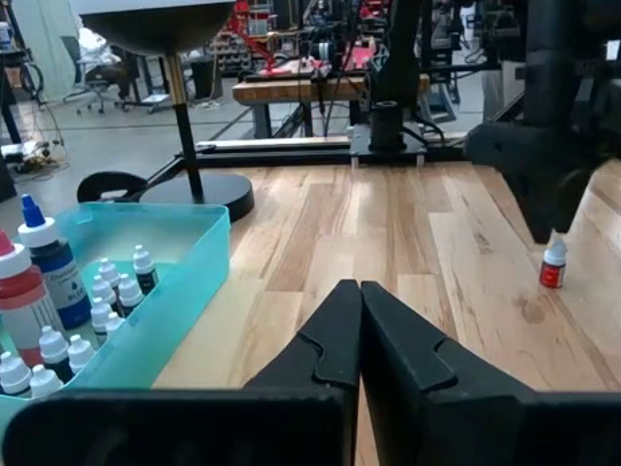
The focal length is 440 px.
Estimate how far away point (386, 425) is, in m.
0.08
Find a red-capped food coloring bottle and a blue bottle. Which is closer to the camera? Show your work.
Red-capped food coloring bottle: at (16, 284), depth ≈ 31.5 cm
Blue bottle: at (48, 249), depth ≈ 35.9 cm
Comparison: 31.5 < 35.9
Closer to the camera: red-capped food coloring bottle
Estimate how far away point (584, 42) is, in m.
0.31
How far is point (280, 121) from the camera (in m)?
2.20
